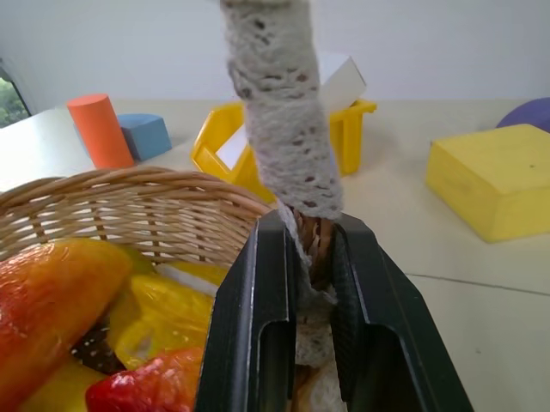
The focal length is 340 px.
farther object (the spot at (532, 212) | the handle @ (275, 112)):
the spot at (532, 212)
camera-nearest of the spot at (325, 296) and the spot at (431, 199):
the spot at (325, 296)
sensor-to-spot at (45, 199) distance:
190 millimeters
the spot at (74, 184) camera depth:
191 millimeters
